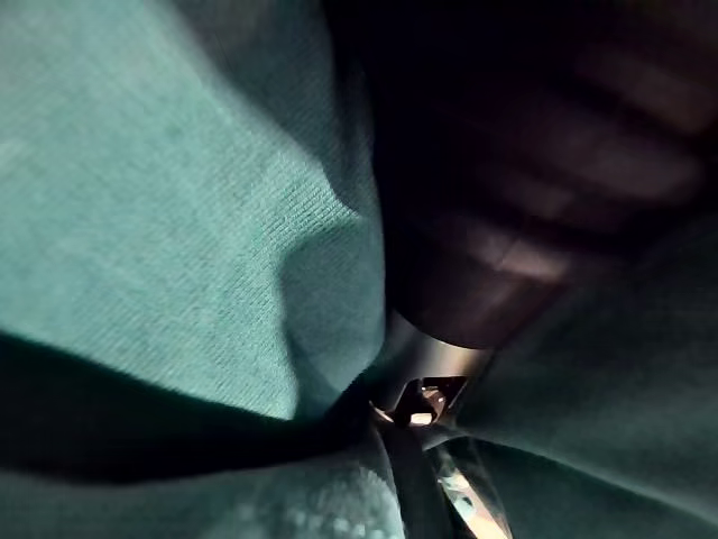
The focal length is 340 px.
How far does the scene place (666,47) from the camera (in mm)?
48

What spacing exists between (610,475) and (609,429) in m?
0.010

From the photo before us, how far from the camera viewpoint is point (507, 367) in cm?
8.6

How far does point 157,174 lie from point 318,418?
5.1 centimetres

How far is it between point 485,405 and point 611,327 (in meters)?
0.035

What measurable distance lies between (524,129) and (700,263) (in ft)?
0.164

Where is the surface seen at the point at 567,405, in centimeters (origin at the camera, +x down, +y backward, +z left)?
(2.9, -7.7, -4.5)

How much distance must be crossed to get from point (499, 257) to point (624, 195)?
2.4 cm

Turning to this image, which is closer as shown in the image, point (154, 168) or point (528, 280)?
point (154, 168)

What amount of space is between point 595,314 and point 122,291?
9.0 cm

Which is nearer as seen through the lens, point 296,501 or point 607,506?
point 296,501

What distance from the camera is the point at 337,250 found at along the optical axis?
0.198 feet

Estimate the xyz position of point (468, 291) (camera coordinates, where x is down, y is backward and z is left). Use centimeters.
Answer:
(0.2, -7.2, -2.1)

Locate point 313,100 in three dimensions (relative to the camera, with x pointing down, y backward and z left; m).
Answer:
(-0.028, -0.053, 0.008)

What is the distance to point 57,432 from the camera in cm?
4.2

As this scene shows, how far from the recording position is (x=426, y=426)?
0.302ft

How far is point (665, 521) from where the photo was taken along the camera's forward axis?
0.069 m

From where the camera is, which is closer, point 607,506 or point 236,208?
point 236,208

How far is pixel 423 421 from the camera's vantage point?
0.089 meters

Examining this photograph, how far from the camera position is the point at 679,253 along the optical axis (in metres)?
0.067

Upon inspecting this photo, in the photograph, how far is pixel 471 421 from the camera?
90mm
